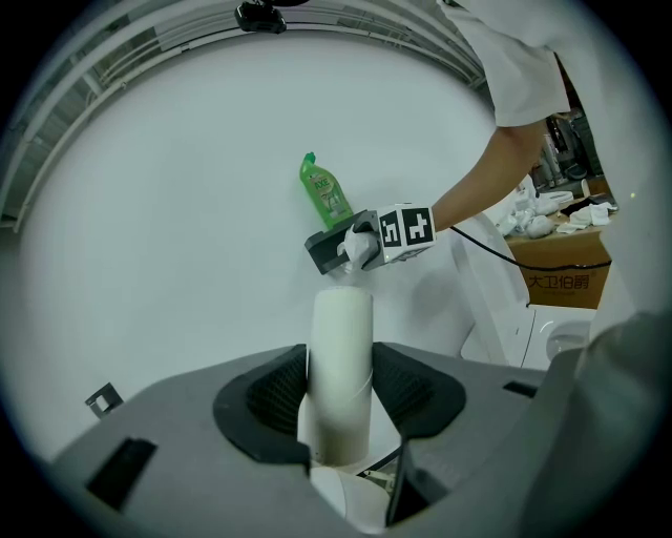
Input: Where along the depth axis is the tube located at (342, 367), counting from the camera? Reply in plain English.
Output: Depth: 82 mm.
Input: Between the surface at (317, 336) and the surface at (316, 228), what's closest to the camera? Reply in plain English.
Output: Looks like the surface at (317, 336).
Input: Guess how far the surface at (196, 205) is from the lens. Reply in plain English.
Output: Looks like 338 mm.
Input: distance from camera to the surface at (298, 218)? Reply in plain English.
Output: Roughly 425 mm from the viewpoint.
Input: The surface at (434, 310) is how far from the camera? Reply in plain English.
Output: It's 555 mm away.
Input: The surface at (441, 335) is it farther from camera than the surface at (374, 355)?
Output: Yes
